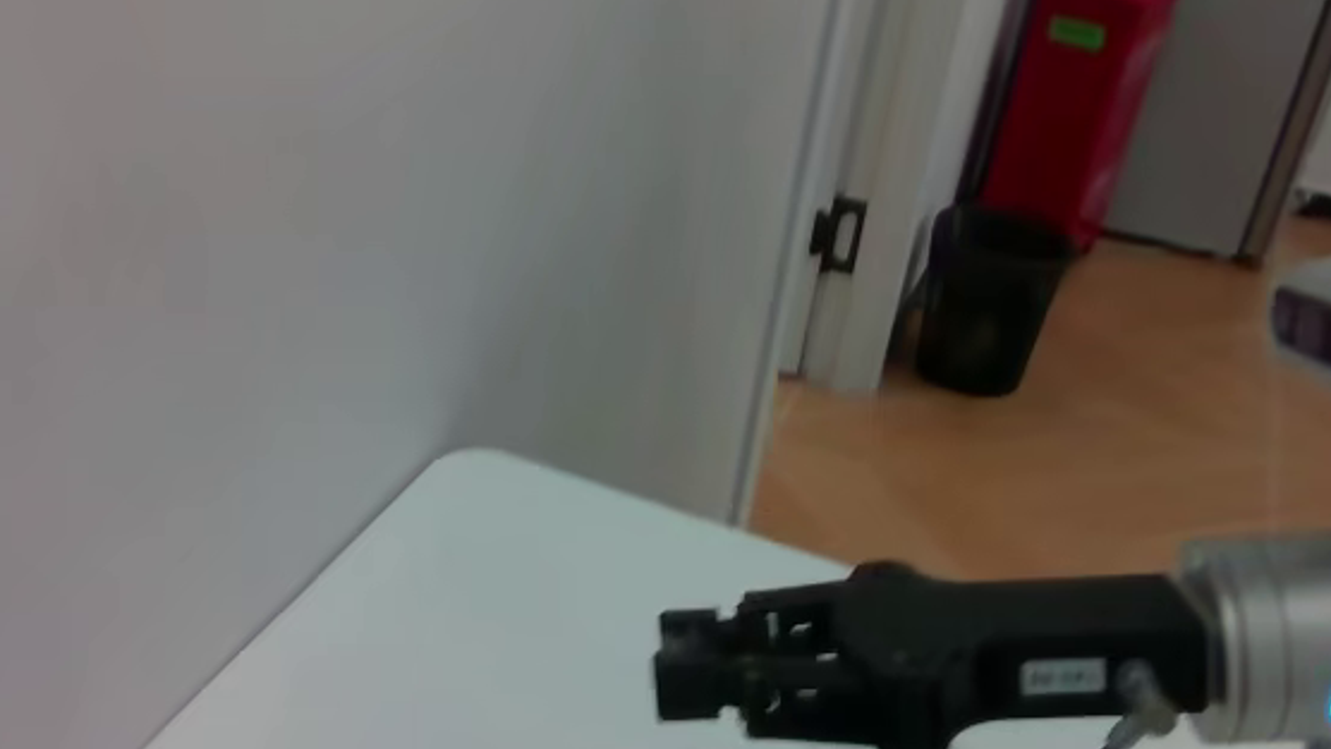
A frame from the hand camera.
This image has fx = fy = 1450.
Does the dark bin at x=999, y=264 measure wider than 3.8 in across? yes
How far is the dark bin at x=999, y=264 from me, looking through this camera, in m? About 2.191 m.
